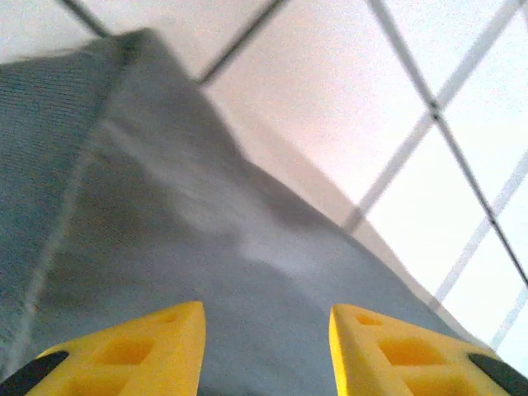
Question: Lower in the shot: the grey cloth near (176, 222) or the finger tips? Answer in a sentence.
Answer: The finger tips are lower in the shot.

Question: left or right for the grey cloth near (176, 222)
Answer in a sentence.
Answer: For alignment with the grey cloth near (176, 222), the direction of travel is left.

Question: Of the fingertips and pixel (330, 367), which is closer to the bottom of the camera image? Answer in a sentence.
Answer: Pixel (330, 367) is nearer the bottom of the camera image than the fingertips.

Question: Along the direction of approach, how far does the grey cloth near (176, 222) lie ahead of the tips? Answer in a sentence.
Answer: The approach depth from the fingertips to the grey cloth near (176, 222) is about 41 mm.

